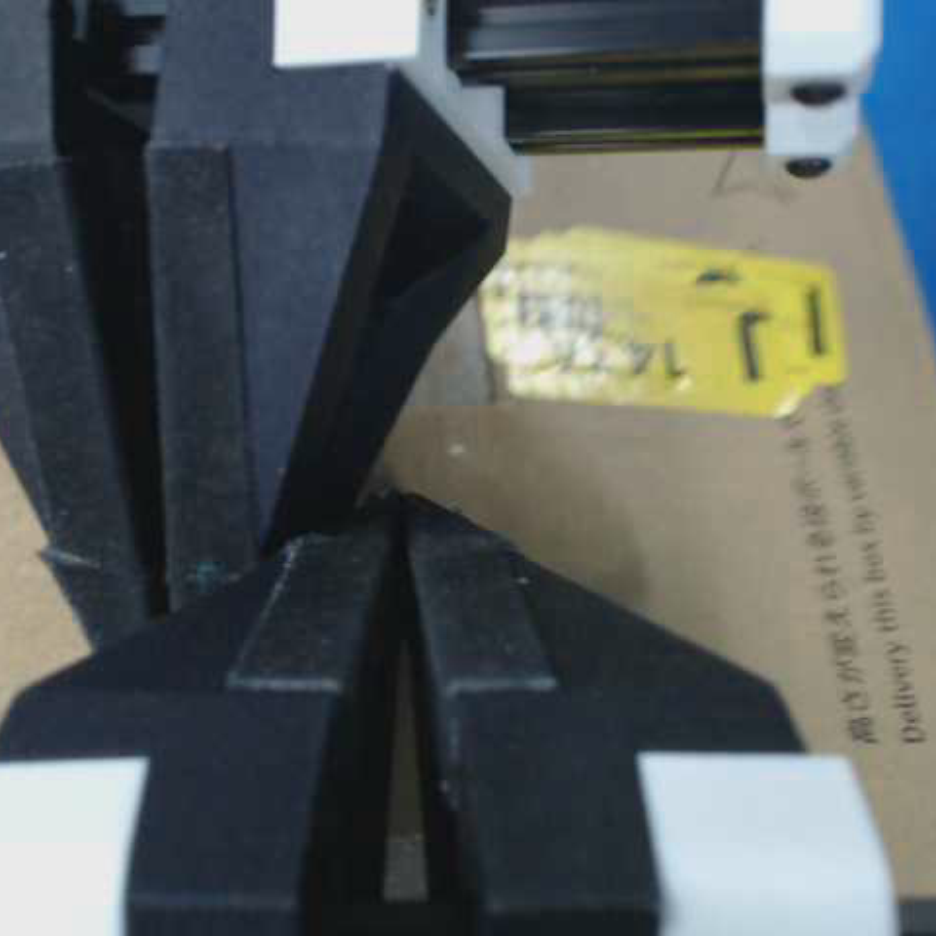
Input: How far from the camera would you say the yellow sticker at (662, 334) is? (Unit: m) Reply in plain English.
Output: Its depth is about 0.204 m.
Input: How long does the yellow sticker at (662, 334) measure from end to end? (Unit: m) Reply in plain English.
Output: 0.060 m or so.
